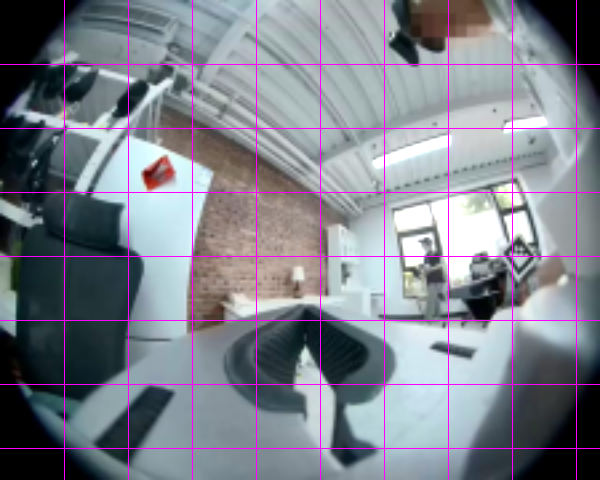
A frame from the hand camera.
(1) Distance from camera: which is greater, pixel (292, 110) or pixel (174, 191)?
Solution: pixel (292, 110)
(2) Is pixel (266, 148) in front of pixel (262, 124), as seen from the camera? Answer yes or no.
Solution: no
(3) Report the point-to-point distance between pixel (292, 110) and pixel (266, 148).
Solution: 0.59 m
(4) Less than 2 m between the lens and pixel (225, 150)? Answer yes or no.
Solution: yes
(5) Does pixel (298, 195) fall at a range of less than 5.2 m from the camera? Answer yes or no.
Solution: yes
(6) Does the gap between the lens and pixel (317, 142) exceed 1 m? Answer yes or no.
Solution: yes
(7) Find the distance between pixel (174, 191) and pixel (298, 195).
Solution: 1.84 m
